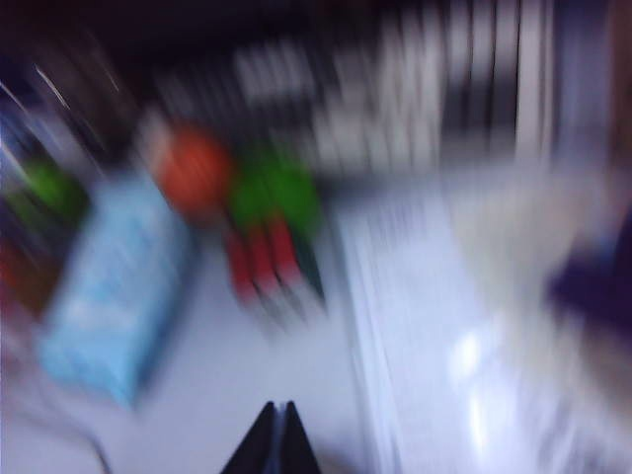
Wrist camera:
Query: I'm wondering how far the point at 504,28 is from the point at 275,205. Use centimeters. Format: JSON
Result: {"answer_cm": 23.9}
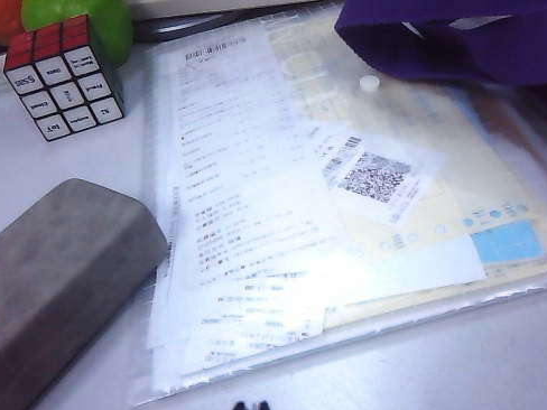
Query: I'm wondering how far the point at 393,337 is from the point at 42,113. Use centimeters. Format: JSON
Result: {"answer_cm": 28.1}
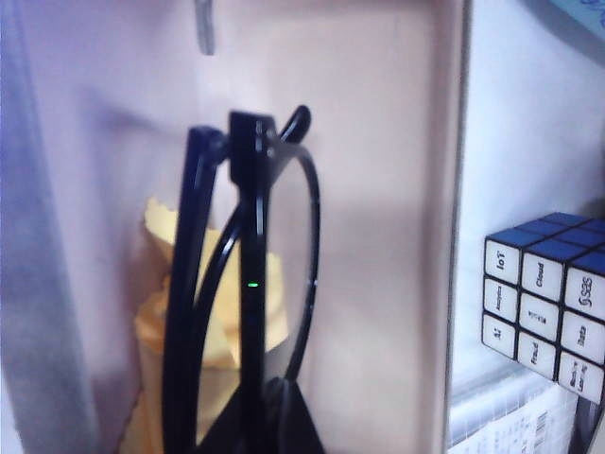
Query: I'm wondering how far the point at 352,373 is from the point at 493,130. Use centimeters. Format: JSON
Result: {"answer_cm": 11.9}
